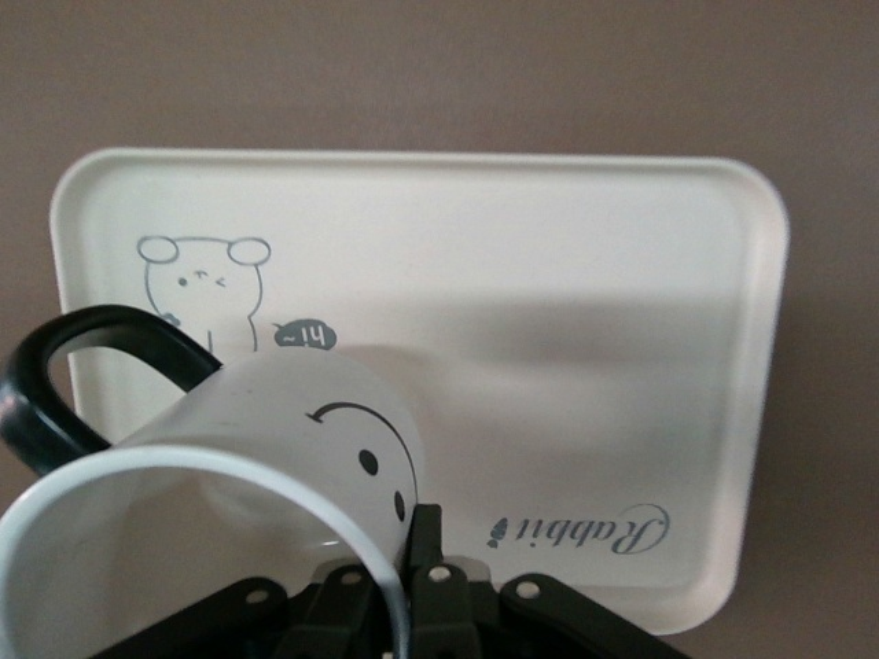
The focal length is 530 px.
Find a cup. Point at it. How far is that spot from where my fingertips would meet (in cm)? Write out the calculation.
Where the fingertips would meet: at (410, 536), depth ≈ 16.4 cm
Cup: at (279, 472), depth ≈ 10.8 cm
Forward = object depth − fingertip depth = 10.8 − 16.4 = -5.6 cm
Right of the fingertips ≈ -2.3 cm
Down from the fingertips ≈ -3.4 cm
Total distance = √(forward² + right² + down²) = √((-5.6)² + (-2.3)² + (-3.4)²) = 6.9 cm
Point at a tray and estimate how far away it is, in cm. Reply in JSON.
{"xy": [566, 312], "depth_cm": 23.4}
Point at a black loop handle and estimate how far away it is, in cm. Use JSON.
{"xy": [41, 429], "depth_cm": 13.0}
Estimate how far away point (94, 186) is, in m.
0.23
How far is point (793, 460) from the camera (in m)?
0.25
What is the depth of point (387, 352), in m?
0.24
